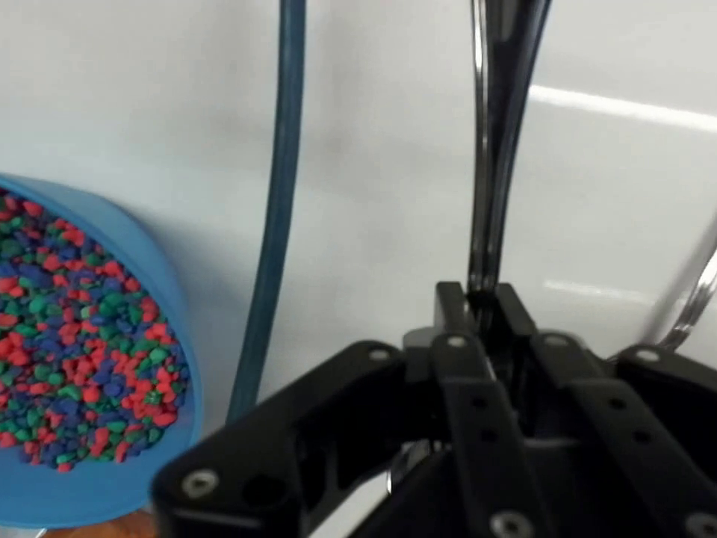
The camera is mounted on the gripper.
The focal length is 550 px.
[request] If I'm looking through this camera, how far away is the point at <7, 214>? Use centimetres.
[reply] Around 21.5 cm.
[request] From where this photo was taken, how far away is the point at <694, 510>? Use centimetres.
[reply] 7.1 cm.
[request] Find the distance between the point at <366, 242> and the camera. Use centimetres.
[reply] About 25.8 cm.
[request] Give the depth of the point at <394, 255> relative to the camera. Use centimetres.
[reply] Its depth is about 26.0 cm.
